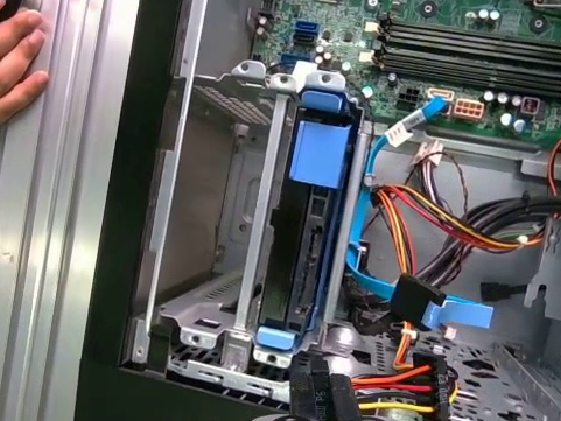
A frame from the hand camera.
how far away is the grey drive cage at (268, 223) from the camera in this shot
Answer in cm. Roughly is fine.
21 cm from the camera.
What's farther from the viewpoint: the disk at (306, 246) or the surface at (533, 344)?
The surface at (533, 344), I'd say.
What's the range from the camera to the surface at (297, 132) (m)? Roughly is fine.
About 0.20 m.
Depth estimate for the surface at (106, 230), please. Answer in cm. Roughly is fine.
Approximately 20 cm.
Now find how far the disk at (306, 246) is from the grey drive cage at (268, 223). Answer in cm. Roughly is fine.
It's about 2 cm.
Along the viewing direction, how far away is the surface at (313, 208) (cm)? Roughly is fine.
Approximately 21 cm.
